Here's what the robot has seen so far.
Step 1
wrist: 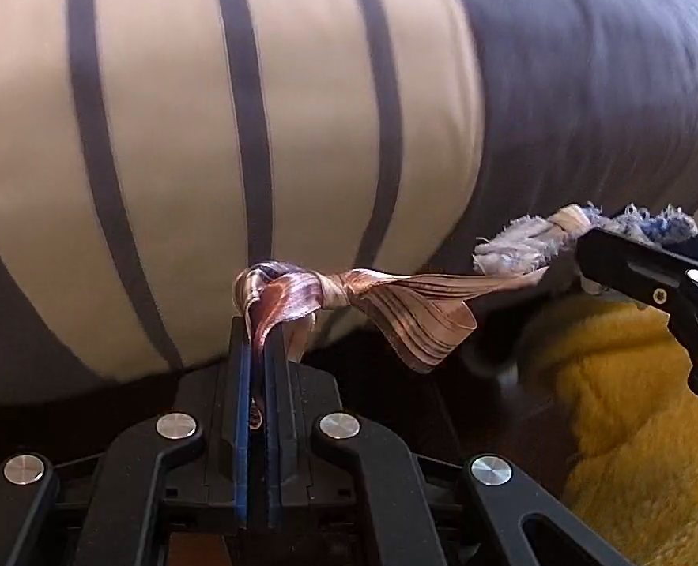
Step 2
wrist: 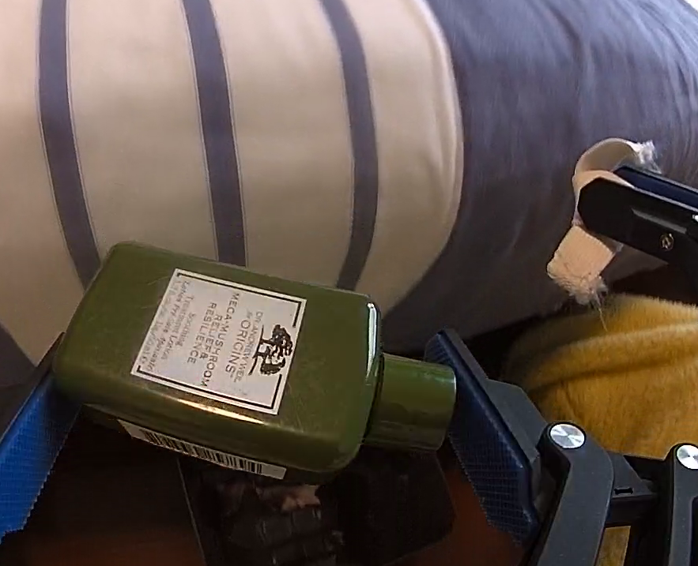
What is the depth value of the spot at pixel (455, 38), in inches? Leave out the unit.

7.3

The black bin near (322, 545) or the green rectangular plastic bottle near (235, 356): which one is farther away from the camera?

black bin

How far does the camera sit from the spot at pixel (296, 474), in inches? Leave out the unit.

3.6

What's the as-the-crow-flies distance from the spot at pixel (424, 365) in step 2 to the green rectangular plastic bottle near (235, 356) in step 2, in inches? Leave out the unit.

1.6

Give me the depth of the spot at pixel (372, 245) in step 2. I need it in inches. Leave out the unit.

8.1

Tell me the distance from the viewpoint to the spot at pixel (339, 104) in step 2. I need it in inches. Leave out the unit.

6.5

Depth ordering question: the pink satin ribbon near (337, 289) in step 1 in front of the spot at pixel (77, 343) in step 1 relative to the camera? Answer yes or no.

yes

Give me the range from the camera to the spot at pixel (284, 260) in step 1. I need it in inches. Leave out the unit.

8.2

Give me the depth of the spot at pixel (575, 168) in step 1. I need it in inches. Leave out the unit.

9.3

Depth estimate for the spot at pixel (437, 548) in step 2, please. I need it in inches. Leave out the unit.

21.5

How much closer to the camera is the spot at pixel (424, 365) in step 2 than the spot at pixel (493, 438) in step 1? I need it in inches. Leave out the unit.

20.1

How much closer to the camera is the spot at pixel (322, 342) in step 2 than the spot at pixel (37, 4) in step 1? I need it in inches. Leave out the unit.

1.0

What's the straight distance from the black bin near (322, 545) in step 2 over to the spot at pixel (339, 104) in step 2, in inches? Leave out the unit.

19.9

